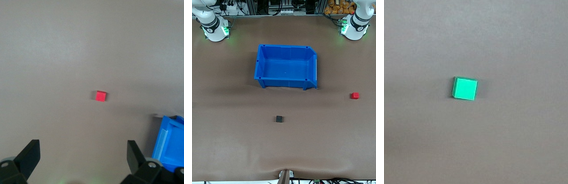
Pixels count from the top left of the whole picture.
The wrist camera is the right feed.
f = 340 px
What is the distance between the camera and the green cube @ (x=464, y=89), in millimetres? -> The green cube @ (x=464, y=89) has a depth from the camera of 603 mm.
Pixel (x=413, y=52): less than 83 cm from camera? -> yep
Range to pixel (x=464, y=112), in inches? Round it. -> Pixel (x=464, y=112) is at a depth of 25 in.
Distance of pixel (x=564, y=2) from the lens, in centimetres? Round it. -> Pixel (x=564, y=2) is at a depth of 65 cm.
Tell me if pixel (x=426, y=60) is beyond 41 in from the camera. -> nope
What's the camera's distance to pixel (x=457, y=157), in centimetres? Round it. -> The range from the camera to pixel (x=457, y=157) is 65 cm.
